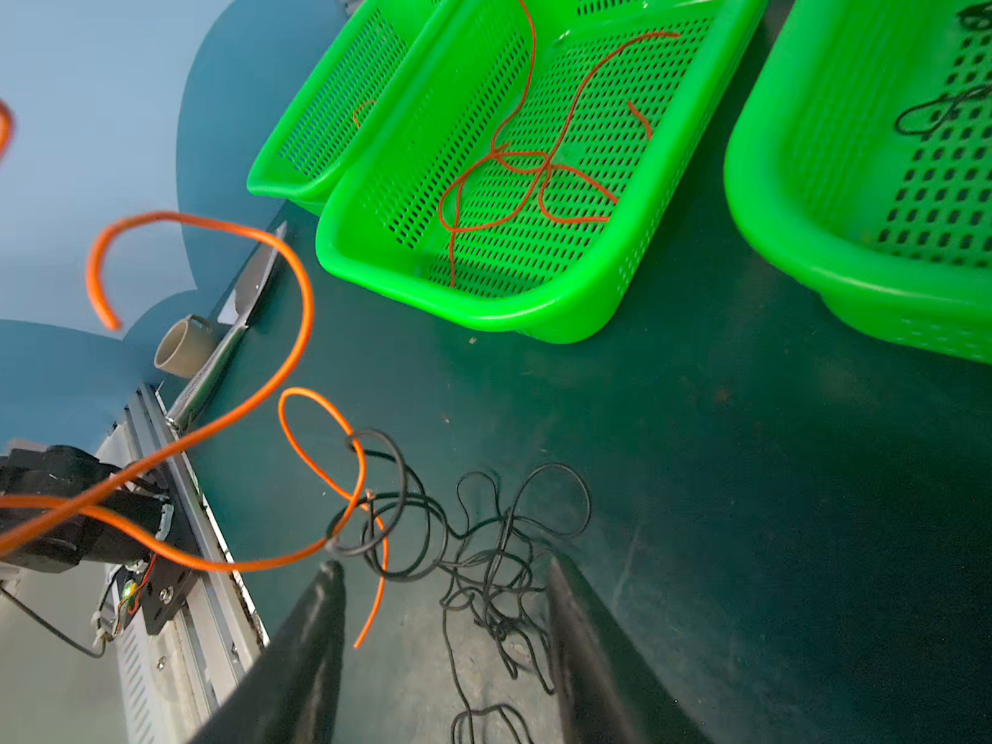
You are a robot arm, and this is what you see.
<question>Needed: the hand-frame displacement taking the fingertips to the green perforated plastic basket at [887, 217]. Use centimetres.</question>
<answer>Right 23.1 cm, up 4.8 cm and forward 15.8 cm.</answer>
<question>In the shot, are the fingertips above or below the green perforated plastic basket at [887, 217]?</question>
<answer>Below.</answer>
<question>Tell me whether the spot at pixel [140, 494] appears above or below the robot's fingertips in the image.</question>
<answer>Above.</answer>
